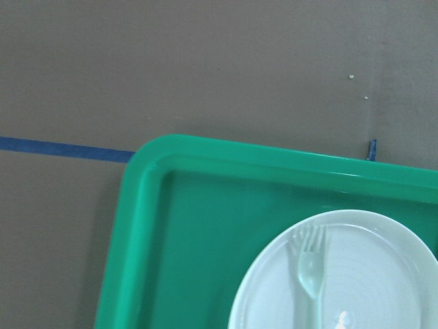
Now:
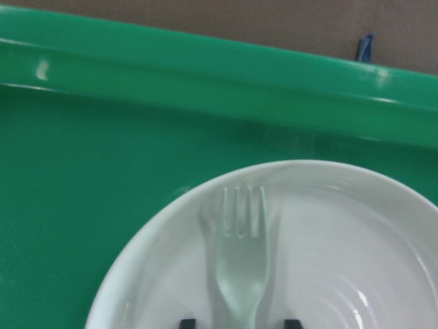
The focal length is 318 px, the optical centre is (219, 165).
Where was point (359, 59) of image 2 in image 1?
[370, 154]
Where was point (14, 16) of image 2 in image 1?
[213, 144]
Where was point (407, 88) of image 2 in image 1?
[400, 175]
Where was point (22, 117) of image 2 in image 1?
[192, 189]
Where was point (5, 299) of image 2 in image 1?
[179, 297]
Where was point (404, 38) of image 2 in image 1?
[393, 140]
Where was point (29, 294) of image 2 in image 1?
[193, 294]
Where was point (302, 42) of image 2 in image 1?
[340, 144]
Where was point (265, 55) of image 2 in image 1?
[333, 161]
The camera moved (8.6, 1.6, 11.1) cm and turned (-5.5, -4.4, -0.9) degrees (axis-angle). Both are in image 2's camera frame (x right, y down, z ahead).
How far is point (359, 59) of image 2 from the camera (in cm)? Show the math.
Same point in image 1: (370, 154)
Lens distortion: small
Without the rotation = (370, 154) rotated by (5.5, 4.4, 0.9) degrees = (403, 125)
Parallax in y = 125 - 59 = 66 px
Pixels from centre = 125 - 165 = -40 px
Depth = (focal length * move down - pixels from centre * move ahead) / parallax = (318 * 1.6 - (-40) * 11.1) / 66 = (508.8 - (-444)) / 66 = 952.8 / 66 = 14.4 cm
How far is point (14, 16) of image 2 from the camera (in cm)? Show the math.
Same point in image 1: (213, 144)
Lens distortion: small
Without the rotation = (213, 144) rotated by (5.5, 4.4, 0.9) degrees = (238, 113)
Parallax in x = 238 - 14 = 224 px
Pixels from centre = 238 - 219 = 19 px
Depth = (focal length * move right - pixels from centre * move ahead) / parallax = (318 * 8.6 - 19 * 11.1) / 224 = (2734.8 - 210.9) / 224 = 2523.9 / 224 = 11.3 cm
